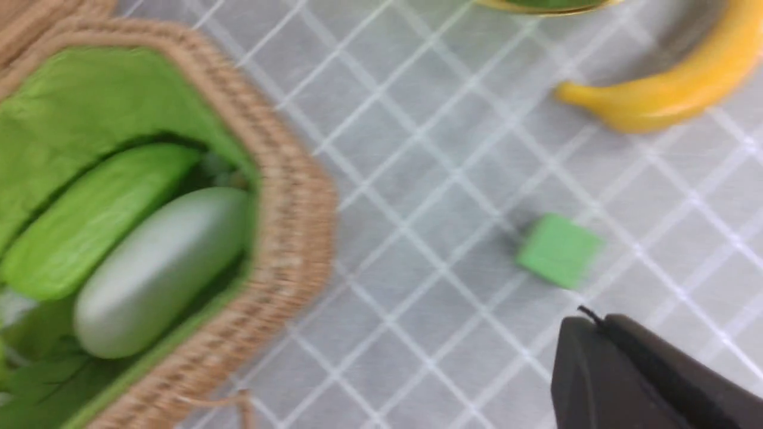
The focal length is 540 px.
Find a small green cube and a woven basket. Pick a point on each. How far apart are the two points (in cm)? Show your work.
Small green cube: pixel (560, 249), depth ≈ 31.2 cm
Woven basket: pixel (298, 197), depth ≈ 22.8 cm
Gap across the image ≈ 14.1 cm
Depth gap = 31.2 - 22.8 = 8.4 cm
Distance = sqrt(gap across the image^2 + depth gap^2) = sqrt(14.1^2 + 8.4^2) = 16.4 cm
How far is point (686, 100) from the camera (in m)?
0.31
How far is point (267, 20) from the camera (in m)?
0.37
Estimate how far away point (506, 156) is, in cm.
35.7
